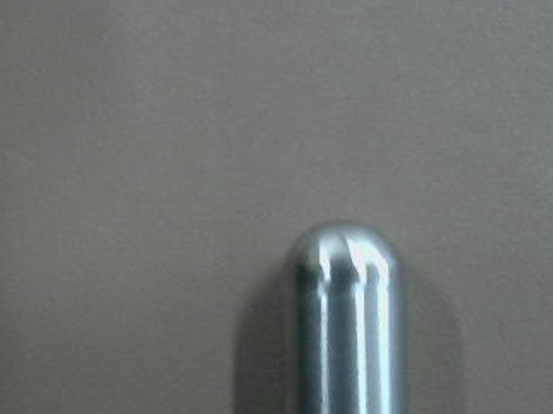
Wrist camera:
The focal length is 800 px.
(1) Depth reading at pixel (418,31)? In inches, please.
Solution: 6.8
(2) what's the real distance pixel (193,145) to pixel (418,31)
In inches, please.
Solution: 2.2
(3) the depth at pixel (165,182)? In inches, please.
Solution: 6.9
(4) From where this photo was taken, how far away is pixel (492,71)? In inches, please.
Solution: 6.7
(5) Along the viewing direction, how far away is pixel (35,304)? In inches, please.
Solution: 7.0
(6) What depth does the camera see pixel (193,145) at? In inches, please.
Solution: 6.9
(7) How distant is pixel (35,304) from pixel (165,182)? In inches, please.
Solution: 1.5
